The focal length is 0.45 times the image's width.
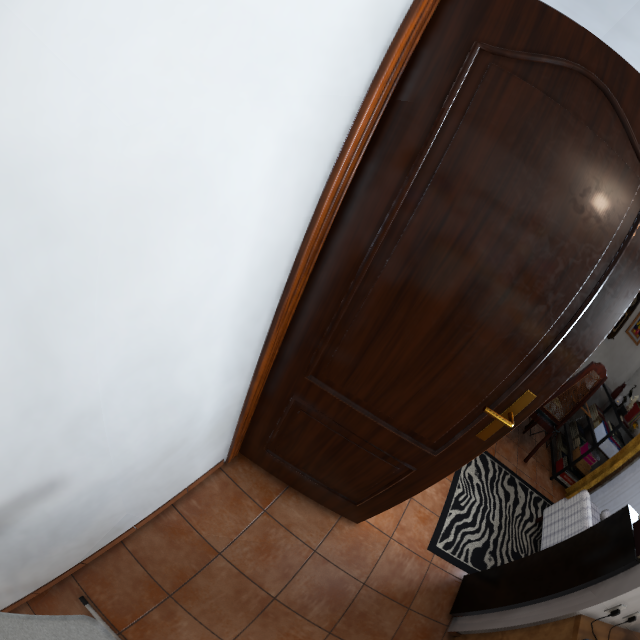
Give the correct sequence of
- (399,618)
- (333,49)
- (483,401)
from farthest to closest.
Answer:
(399,618) → (483,401) → (333,49)

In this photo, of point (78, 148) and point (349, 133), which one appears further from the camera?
point (349, 133)

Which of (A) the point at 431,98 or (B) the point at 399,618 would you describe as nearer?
(A) the point at 431,98

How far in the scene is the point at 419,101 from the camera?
447 millimetres

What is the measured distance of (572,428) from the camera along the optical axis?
2.192 metres

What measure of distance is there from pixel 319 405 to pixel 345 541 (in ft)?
2.855

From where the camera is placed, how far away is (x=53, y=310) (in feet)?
0.750

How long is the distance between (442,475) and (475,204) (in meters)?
0.871

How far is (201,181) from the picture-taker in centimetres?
31.0

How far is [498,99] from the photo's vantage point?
1.219 feet

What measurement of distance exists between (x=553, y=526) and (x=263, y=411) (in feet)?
7.601

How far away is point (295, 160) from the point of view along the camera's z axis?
1.375 ft

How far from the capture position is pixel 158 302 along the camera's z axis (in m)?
0.378

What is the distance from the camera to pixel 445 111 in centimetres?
42.9

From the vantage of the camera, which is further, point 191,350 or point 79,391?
point 191,350

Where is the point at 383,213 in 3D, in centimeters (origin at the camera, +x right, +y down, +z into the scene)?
(14.0, -23.5, 59.0)

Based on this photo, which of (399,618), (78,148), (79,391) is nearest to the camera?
(78,148)

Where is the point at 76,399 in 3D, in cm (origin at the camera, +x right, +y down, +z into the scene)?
(-37.8, 12.3, 31.9)

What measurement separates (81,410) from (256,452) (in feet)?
3.427

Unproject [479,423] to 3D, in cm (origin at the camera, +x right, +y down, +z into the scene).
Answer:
(46.3, 30.0, 70.5)

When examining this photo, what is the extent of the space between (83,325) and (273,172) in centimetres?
35.2

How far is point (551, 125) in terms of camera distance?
344mm

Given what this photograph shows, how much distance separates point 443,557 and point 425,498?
0.421 m
